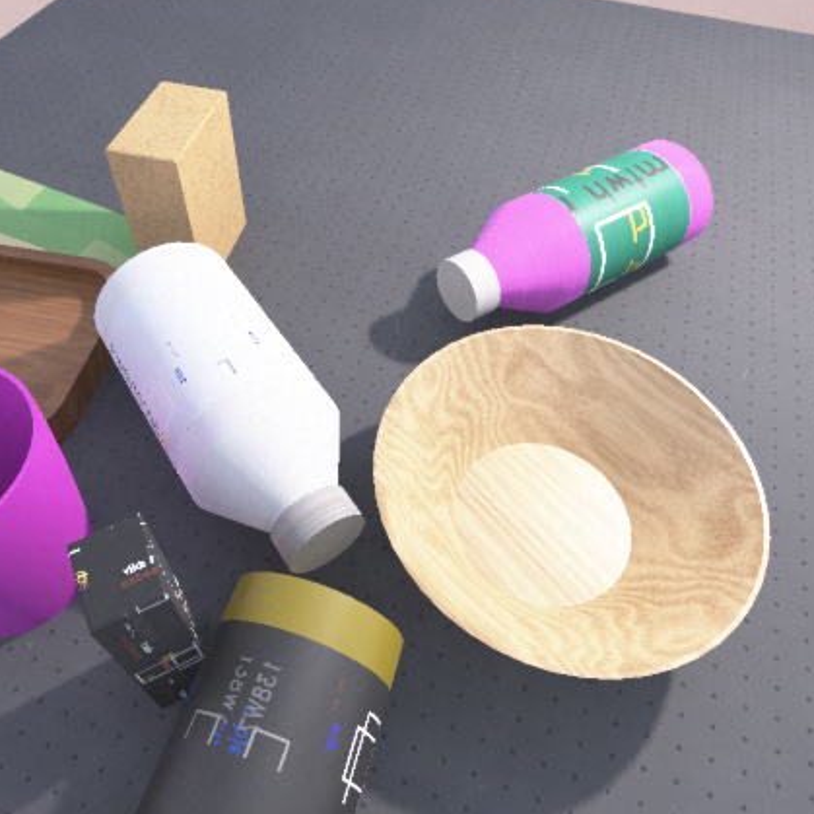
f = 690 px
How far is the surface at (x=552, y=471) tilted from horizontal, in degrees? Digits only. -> 0
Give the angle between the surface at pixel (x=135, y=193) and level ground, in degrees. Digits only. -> 90
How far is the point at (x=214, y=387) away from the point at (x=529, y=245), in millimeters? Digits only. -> 152
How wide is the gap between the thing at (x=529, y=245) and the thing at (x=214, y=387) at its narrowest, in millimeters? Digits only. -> 81
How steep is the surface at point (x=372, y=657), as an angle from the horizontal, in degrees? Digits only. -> 50
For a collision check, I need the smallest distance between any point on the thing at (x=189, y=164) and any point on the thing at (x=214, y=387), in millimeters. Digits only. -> 22
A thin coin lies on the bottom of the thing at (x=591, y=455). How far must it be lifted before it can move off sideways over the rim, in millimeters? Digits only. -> 38
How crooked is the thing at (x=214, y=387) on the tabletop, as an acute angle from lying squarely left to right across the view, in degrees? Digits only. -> 54
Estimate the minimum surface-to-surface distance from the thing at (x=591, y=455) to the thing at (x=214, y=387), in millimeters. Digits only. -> 7
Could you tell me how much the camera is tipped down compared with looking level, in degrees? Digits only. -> 56
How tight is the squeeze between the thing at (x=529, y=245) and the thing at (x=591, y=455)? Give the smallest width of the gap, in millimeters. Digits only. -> 24
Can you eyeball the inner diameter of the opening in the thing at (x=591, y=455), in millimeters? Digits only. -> 130
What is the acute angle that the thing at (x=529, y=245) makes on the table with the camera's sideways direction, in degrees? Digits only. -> 34
